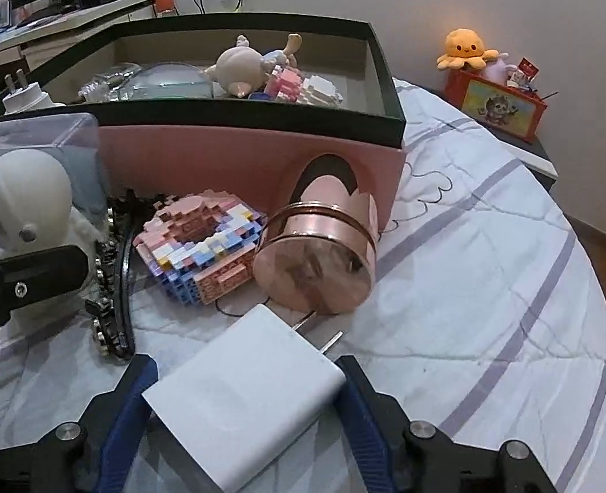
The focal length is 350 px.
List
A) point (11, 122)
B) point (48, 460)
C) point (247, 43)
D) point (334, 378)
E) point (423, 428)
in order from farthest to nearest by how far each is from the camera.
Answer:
point (247, 43)
point (11, 122)
point (334, 378)
point (423, 428)
point (48, 460)

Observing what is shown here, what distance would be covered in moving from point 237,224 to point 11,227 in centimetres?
8.9

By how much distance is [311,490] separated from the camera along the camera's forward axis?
9.1 centimetres

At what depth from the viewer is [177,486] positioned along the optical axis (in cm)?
8.7

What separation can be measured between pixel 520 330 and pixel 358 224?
0.095 metres

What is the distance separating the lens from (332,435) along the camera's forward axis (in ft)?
0.343

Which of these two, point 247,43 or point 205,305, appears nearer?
point 205,305

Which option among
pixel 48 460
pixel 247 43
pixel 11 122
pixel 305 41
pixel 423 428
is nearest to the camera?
pixel 48 460

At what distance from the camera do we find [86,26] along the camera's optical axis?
0.776 m

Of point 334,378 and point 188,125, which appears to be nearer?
point 334,378

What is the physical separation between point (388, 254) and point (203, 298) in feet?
0.282

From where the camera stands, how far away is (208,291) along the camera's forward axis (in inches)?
5.14

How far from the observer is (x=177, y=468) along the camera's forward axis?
0.091m

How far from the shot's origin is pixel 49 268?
0.099 meters

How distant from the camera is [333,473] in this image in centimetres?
9.6

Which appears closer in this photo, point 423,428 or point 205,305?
point 423,428

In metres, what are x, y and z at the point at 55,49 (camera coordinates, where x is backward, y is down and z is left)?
(-0.785, -0.658, 0.740)

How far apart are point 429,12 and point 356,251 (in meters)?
1.283

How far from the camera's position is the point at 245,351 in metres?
0.101

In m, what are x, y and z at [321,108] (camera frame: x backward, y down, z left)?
(-0.136, -0.055, -0.009)

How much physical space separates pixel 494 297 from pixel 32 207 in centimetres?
19.6

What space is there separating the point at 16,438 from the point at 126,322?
0.067 meters

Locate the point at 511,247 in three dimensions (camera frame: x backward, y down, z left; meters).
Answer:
(-0.173, -0.002, -0.118)
